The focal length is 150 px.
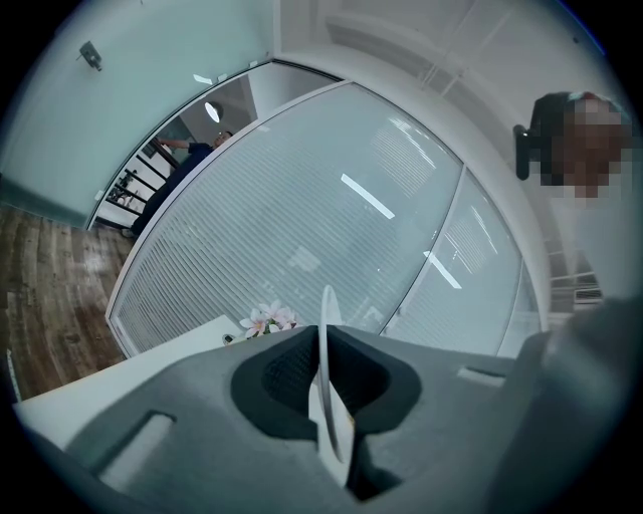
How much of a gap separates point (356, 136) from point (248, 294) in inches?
37.09

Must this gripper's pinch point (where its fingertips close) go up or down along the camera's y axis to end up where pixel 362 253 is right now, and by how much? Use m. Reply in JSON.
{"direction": "up", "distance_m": 0.058}

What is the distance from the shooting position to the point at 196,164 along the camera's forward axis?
109.8 cm

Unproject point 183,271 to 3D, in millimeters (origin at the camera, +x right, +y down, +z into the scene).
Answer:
(-574, 71, 501)

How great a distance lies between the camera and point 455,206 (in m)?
0.710

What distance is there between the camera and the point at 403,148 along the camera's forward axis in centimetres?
72.9

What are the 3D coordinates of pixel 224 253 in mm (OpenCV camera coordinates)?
(-380, -4, 538)

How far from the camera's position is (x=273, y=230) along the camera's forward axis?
1.886ft

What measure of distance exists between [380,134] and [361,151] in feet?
0.757

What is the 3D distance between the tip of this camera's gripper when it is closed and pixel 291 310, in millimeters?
469

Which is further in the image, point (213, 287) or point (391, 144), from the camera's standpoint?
point (391, 144)

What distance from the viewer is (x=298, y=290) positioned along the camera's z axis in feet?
1.810

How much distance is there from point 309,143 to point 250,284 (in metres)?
0.712

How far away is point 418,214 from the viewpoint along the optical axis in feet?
2.188

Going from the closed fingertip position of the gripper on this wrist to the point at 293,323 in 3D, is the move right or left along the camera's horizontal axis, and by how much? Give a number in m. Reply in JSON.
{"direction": "left", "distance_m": 0.071}

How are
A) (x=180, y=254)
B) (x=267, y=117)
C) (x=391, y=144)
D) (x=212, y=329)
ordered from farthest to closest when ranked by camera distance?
(x=391, y=144) > (x=267, y=117) > (x=180, y=254) > (x=212, y=329)

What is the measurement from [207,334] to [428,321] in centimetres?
84.3

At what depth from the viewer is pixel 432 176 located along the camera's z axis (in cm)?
72.6

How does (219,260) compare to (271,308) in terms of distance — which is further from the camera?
(219,260)

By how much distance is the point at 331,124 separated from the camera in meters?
0.689

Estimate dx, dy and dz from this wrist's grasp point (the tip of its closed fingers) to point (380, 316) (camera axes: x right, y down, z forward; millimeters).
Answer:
(233, 201, 461)

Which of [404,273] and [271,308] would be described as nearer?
[271,308]

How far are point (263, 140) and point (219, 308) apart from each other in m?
0.804

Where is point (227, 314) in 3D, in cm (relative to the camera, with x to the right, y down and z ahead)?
(-35.7, 23.0, 50.2)

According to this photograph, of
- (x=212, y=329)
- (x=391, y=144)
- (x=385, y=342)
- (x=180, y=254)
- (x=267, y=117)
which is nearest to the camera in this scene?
(x=385, y=342)

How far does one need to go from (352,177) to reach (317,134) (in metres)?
0.315

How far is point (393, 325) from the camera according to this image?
558mm
